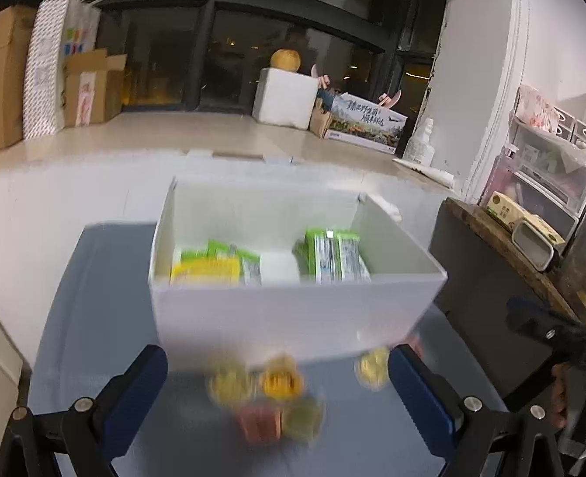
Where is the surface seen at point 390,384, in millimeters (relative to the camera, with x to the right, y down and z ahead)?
(115, 164, 262)

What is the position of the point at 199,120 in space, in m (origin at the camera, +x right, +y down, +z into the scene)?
(-0.253, -0.337, 0.669)

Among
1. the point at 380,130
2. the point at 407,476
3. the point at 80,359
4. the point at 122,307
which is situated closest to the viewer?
the point at 407,476

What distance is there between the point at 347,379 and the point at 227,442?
0.477 ft

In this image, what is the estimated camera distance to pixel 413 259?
1.010 feet

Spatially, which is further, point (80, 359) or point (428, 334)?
point (428, 334)

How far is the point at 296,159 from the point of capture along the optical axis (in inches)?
18.71

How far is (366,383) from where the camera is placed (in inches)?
10.17

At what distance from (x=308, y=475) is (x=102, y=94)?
83.7 centimetres

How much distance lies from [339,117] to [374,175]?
1.046 ft

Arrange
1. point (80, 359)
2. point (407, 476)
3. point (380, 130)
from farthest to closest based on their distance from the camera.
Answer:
point (380, 130) > point (80, 359) > point (407, 476)

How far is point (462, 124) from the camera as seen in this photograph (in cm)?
65.1

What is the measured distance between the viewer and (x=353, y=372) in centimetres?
26.8

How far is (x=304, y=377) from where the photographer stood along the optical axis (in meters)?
0.252

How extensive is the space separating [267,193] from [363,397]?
11.16 inches

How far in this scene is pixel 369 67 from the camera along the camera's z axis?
93.8 cm

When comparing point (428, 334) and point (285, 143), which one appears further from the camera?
point (285, 143)

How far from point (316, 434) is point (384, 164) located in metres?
0.642

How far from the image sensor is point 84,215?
36.5cm

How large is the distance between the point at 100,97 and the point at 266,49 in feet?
1.896

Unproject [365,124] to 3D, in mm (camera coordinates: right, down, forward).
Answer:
(236, -374, 799)

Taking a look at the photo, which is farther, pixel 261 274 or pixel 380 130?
pixel 380 130

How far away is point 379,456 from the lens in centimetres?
18.4
